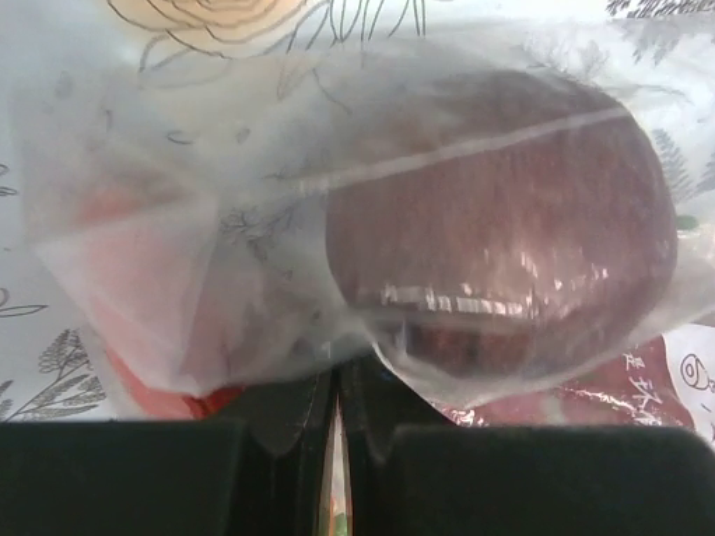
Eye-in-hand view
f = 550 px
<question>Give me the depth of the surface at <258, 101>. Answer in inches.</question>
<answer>4.0 in</answer>
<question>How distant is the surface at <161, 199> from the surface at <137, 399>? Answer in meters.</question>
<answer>0.062 m</answer>
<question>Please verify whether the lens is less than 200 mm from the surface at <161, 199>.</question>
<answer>yes</answer>
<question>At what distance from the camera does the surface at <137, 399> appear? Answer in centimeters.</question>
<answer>14.1 cm</answer>
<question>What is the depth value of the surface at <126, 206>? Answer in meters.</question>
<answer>0.106 m</answer>
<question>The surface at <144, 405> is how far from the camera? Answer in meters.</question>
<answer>0.142 m</answer>
